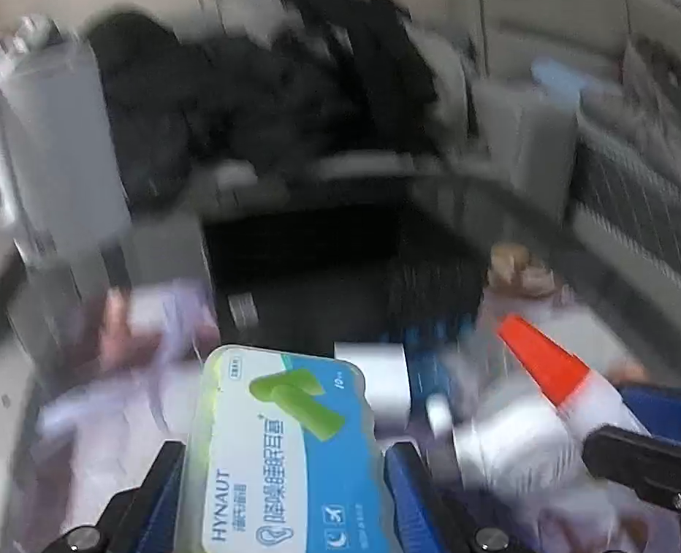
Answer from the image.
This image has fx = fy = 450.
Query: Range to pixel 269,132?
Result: Pixel 269,132 sits about 89.3 cm away.
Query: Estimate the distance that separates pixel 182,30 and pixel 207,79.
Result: Around 40.6 cm.
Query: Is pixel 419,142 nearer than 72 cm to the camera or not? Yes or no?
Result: no
